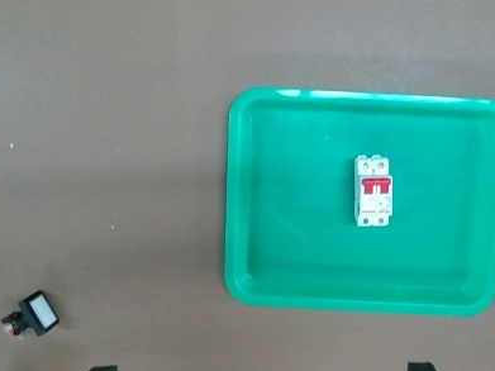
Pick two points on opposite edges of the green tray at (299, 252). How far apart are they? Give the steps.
Physical size ~ 26.3 cm
Edge pixels: (363, 311), (374, 93)
Apparent size = sqrt((374 - 363)**2 + (311 - 93)**2) = 218 px
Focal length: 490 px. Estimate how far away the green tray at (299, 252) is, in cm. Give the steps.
Distance from the camera = focal length * physical size / apparent size = 490 * 26.3 / 218 = 59.1 cm
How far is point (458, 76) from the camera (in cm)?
57.4
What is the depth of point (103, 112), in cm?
59.2
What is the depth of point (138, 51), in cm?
57.8
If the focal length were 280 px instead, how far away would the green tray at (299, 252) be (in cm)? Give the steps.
Distance from the camera = focal length * physical size / apparent size = 280 * 26.3 / 218 = 33.8 cm
